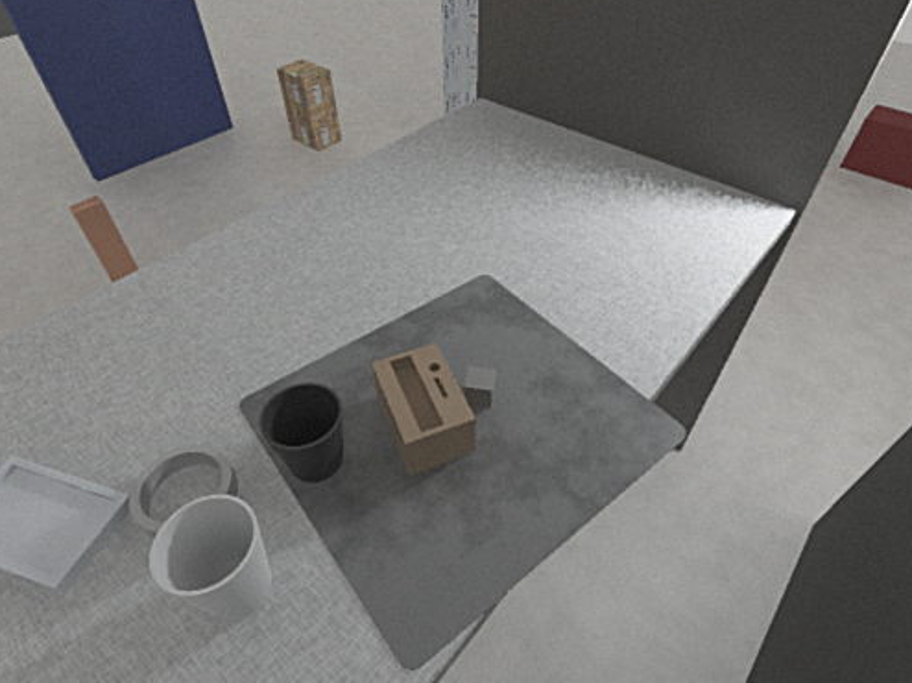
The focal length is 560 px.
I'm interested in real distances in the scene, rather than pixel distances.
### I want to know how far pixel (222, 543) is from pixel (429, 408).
227 millimetres

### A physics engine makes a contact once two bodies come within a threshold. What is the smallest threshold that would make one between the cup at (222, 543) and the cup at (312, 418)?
60 millimetres

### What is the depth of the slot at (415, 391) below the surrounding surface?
19 millimetres

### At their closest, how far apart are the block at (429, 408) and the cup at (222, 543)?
146 millimetres

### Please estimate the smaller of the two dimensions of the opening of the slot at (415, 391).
24 millimetres

